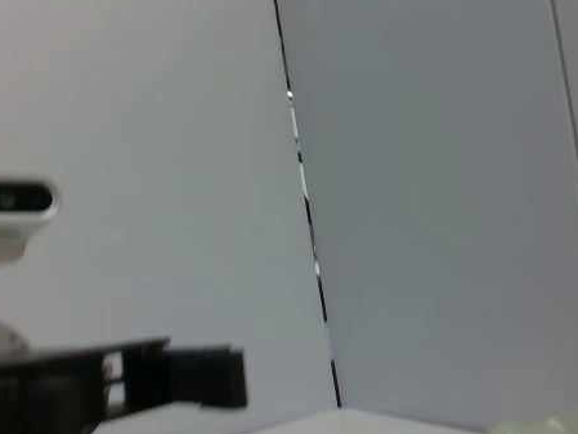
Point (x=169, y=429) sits 87.7 cm from the camera.
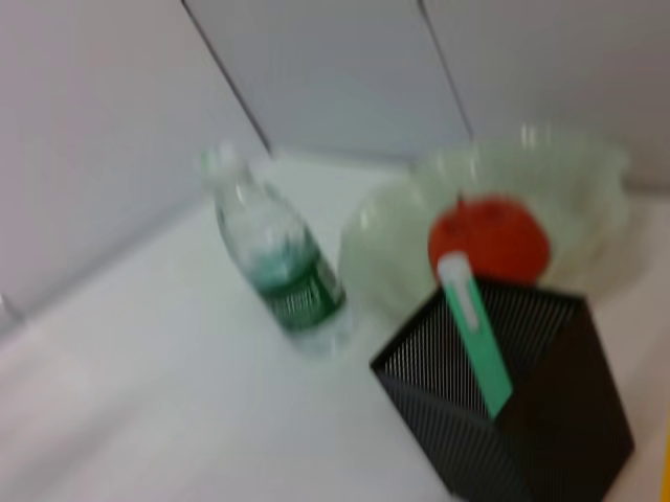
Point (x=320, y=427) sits 42.5 cm from the camera.
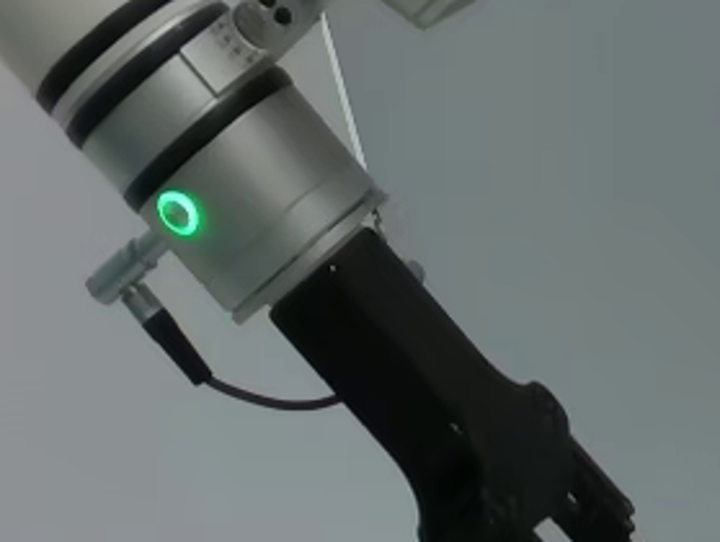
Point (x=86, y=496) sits 87.1 cm from the camera.
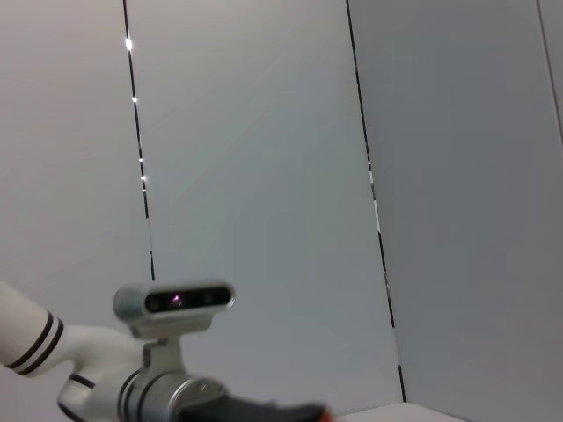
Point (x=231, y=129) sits 91.7 cm from the camera.
